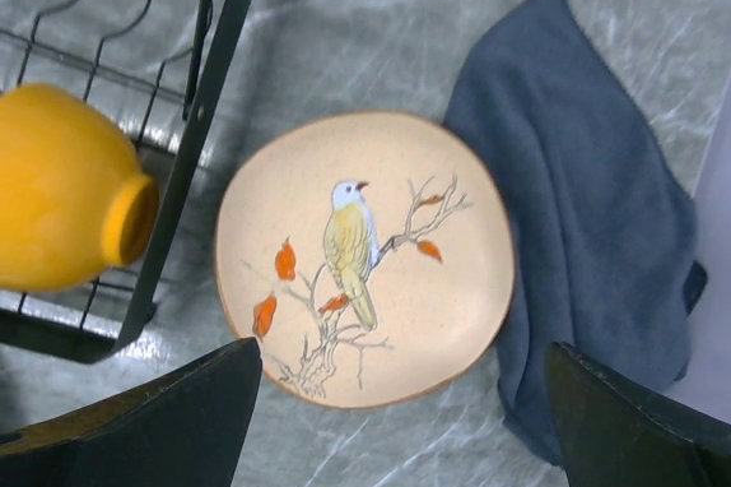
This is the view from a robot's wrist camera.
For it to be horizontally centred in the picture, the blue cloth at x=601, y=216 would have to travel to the left.
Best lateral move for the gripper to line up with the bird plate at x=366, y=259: left.
